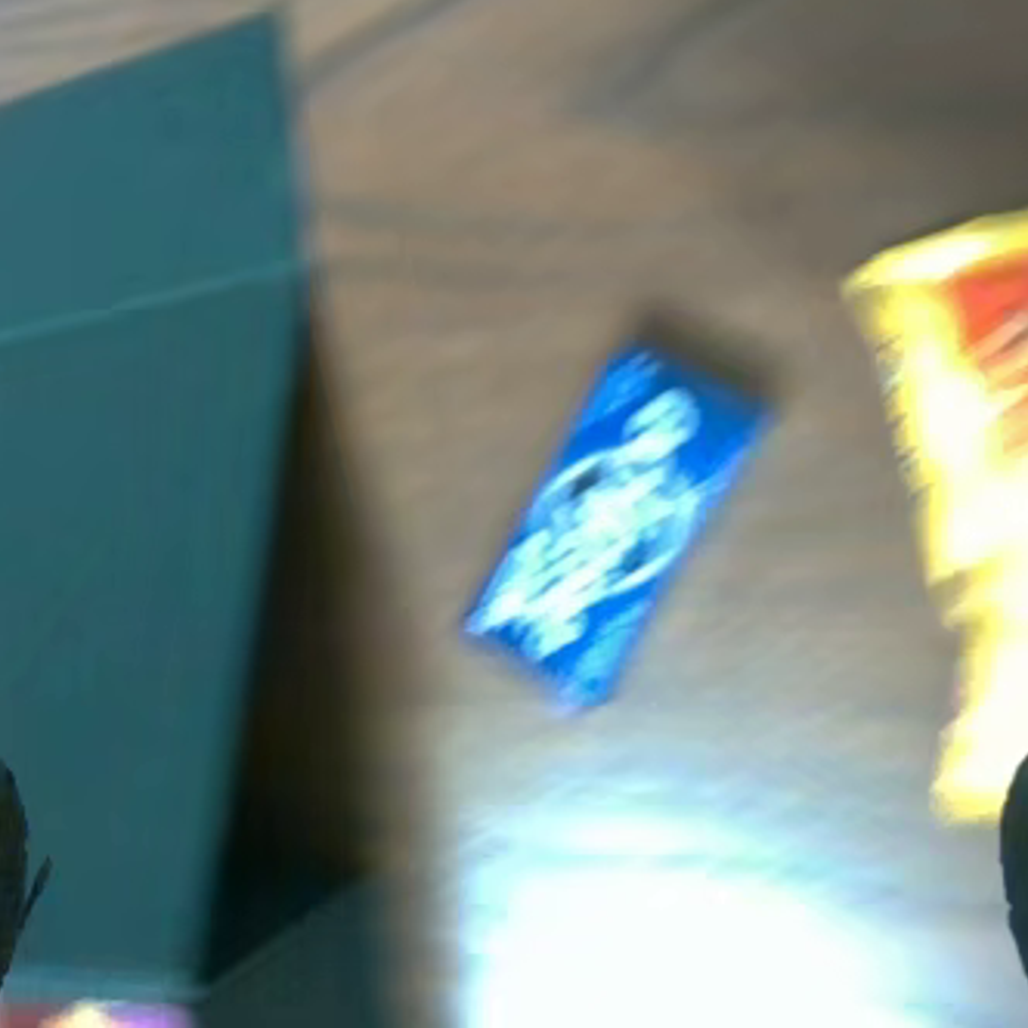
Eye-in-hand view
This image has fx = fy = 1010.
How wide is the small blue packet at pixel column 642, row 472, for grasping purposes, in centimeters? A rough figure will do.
around 4 cm
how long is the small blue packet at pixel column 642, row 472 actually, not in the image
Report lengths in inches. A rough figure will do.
around 3 in
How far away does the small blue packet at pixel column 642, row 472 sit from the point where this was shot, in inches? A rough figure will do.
around 9 in
